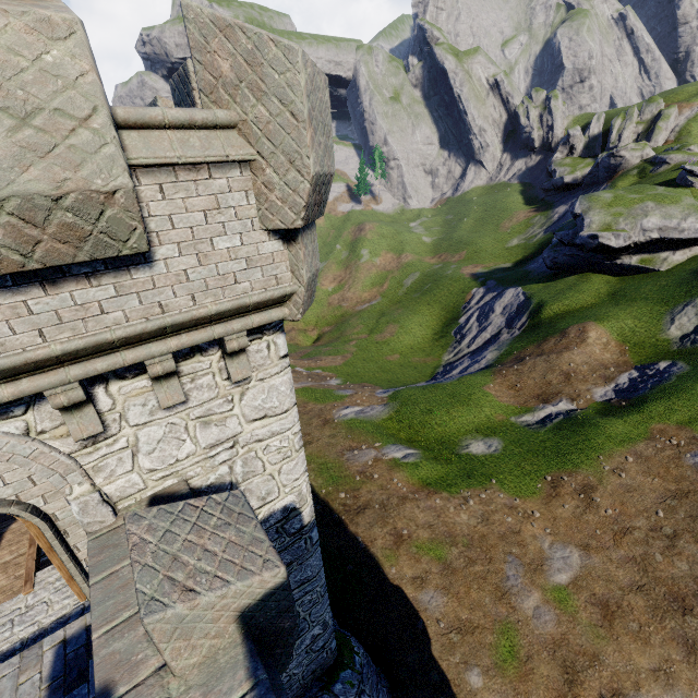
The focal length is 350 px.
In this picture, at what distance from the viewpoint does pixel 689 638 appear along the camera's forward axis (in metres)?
12.4

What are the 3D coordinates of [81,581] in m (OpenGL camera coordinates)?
(-4.38, -3.81, -5.71)

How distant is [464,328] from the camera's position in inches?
1716

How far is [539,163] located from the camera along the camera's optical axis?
70.2 meters

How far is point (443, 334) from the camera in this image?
45812 millimetres

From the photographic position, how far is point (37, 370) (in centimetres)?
368

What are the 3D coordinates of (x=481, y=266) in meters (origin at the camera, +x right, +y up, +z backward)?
(20.67, 12.84, -54.44)

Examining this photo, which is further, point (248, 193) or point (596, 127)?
point (596, 127)

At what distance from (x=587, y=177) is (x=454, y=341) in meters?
36.5

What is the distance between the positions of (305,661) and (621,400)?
23.5m

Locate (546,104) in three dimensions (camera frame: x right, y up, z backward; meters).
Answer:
(39.49, 48.85, -69.62)

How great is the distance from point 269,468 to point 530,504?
1682 centimetres

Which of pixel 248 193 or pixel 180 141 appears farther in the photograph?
pixel 248 193

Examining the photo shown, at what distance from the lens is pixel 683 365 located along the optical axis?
22.9m

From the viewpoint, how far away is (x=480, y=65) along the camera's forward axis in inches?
2948

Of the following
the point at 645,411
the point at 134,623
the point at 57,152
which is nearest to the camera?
the point at 57,152

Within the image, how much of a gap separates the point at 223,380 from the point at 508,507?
58.7 feet

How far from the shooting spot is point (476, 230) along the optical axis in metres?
65.2

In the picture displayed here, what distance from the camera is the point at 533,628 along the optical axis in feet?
43.7

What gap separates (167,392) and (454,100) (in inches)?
3728

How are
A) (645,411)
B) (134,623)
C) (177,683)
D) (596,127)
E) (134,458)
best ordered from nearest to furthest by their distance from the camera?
(177,683) → (134,623) → (134,458) → (645,411) → (596,127)

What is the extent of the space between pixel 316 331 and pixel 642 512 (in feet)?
155

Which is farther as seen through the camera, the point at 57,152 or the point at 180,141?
the point at 180,141
